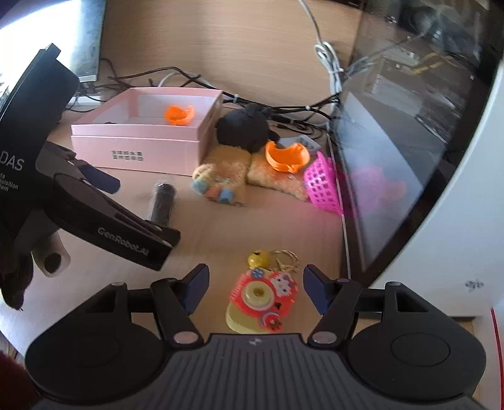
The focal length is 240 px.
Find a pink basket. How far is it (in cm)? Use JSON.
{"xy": [324, 186], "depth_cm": 24.9}
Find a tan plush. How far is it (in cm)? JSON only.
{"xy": [220, 176], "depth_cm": 27.6}
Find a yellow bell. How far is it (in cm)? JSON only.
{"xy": [258, 256], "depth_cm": 20.2}
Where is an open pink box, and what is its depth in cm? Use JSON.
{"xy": [138, 148], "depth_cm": 26.3}
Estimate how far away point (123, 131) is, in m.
0.247
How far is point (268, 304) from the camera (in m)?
0.161
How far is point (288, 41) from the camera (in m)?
0.383
